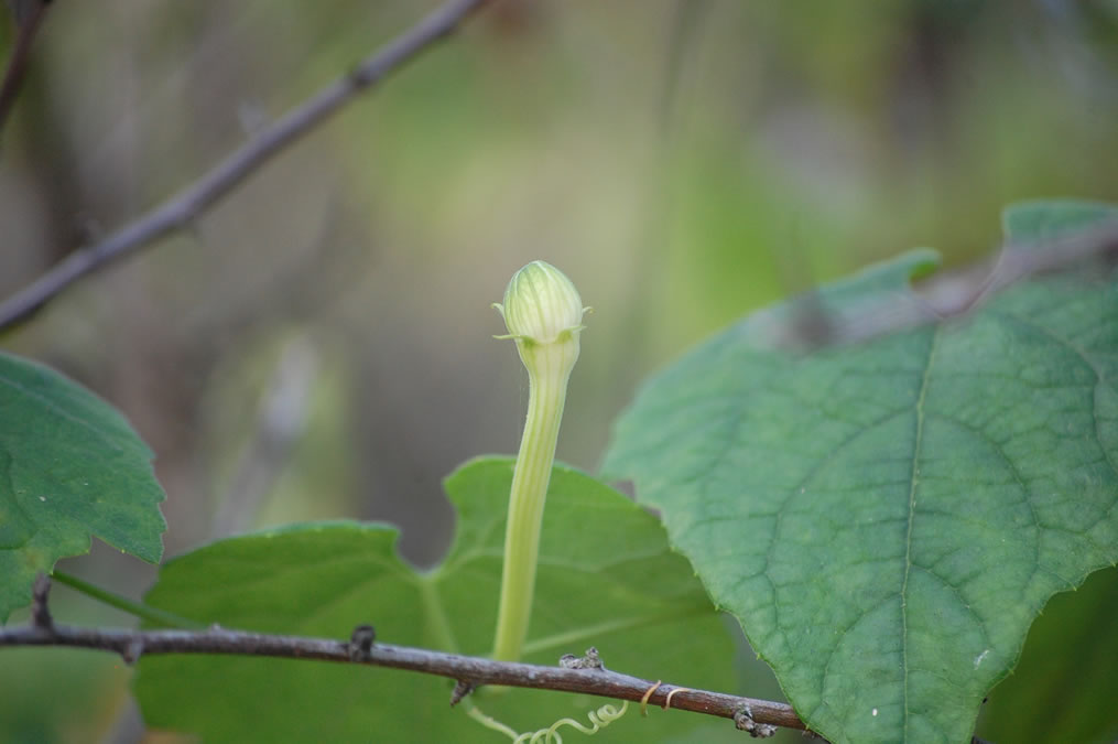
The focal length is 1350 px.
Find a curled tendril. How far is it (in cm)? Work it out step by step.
Location: (553, 729)
Opposite edges: (469, 716), (627, 711)
Size in the image = sqrt((627 - 469)^2 + (716 - 711)^2) = 158 px
Physical size ≈ 2.3 cm
Distance = focal length * physical size / size in the image = 1350 * 2.3 / 158 = 19.7 cm
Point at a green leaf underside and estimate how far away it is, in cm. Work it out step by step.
Location: (435, 610)
Opposite edges: (140, 664), (708, 601)
Size in the image = sqrt((708 - 140)^2 + (664 - 601)^2) = 571 px
Physical size ≈ 9.1 cm
Distance = focal length * physical size / size in the image = 1350 * 9.1 / 571 = 21.5 cm
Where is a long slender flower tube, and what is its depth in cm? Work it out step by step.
Location: (546, 378)
Opposite edges: (513, 660), (550, 265)
Size in the image = sqrt((550 - 513)^2 + (660 - 265)^2) = 397 px
Physical size ≈ 5.3 cm
Distance = focal length * physical size / size in the image = 1350 * 5.3 / 397 = 18.0 cm
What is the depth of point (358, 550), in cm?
21.1
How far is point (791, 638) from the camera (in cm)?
17.6
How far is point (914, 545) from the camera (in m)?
0.18
